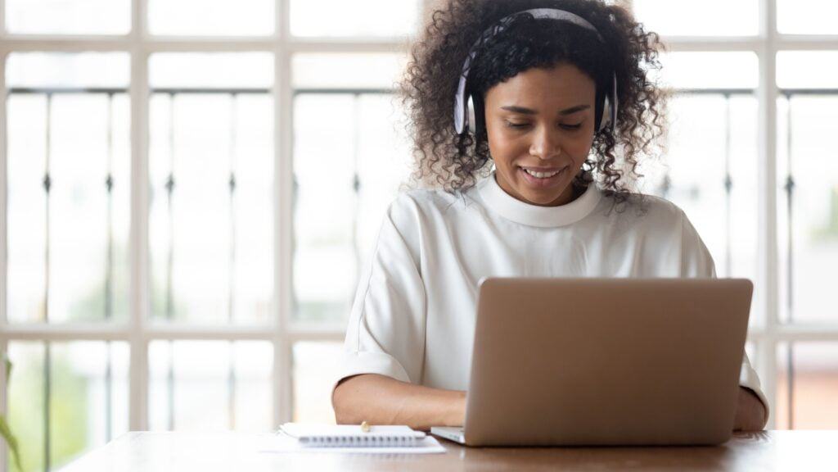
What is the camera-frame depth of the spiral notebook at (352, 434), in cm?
210.3
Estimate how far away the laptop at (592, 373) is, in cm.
203.4
